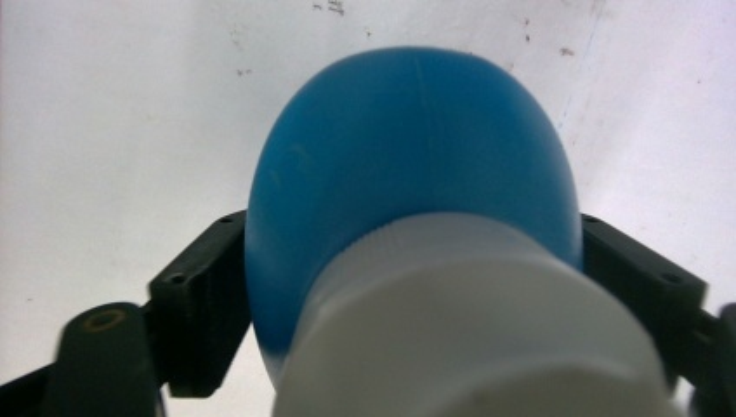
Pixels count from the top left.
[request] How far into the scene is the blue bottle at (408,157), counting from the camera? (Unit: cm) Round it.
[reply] 8
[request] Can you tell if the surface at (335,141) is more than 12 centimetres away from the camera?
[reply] no
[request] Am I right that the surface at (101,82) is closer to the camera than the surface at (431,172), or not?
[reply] no
